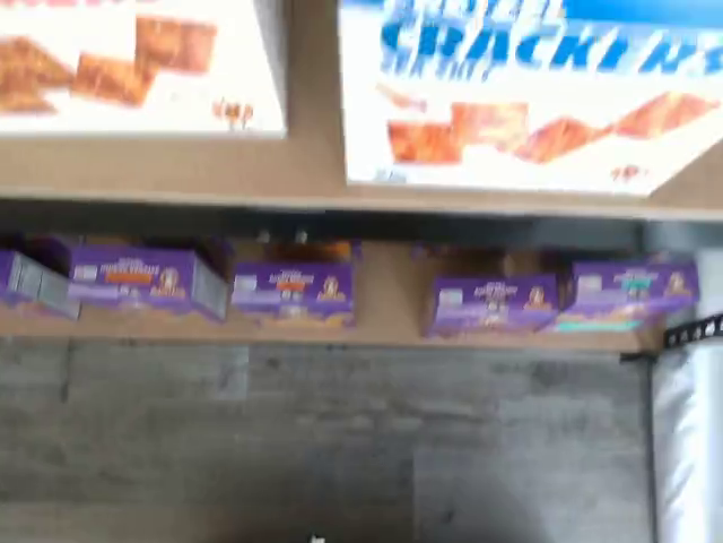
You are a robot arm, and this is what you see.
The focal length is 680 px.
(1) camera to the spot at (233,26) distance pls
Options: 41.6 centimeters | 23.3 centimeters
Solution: 23.3 centimeters
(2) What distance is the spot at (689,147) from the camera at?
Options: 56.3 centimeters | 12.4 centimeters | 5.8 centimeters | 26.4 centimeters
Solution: 26.4 centimeters
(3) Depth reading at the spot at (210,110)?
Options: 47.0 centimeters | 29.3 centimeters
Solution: 29.3 centimeters
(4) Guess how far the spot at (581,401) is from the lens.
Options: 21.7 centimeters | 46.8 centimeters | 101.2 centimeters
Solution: 101.2 centimeters
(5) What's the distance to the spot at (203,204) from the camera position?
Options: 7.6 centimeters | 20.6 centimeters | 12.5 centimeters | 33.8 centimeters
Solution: 33.8 centimeters
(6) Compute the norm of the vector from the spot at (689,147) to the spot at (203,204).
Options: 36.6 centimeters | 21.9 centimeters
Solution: 21.9 centimeters
